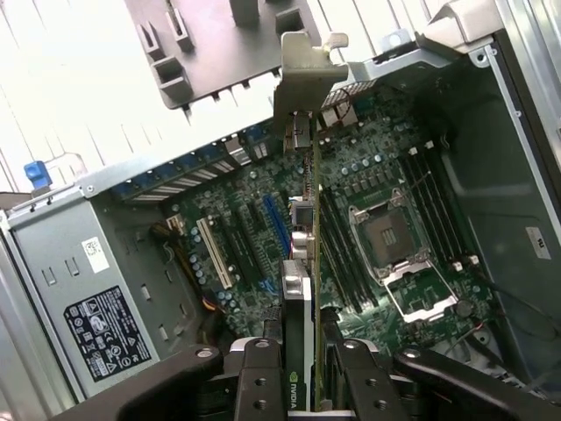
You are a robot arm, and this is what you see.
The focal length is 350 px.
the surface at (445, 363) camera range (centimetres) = 9.5
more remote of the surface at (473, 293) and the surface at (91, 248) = surface at (473, 293)
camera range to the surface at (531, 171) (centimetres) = 26.1
